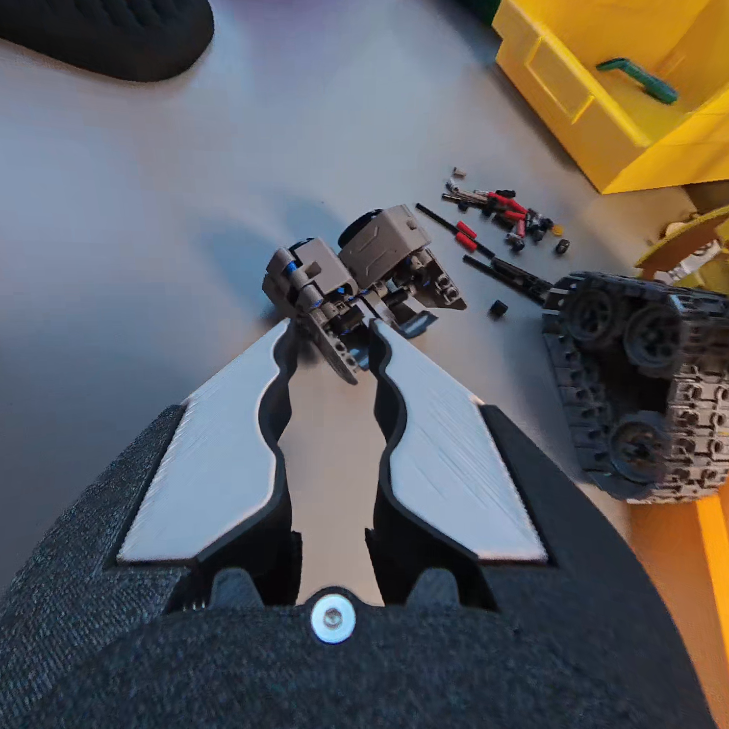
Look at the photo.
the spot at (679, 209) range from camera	15 in.
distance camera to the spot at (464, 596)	3 in.
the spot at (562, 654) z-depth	2 in.
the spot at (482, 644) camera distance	2 in.
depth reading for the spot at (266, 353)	4 in.
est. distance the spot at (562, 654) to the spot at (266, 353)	3 in.
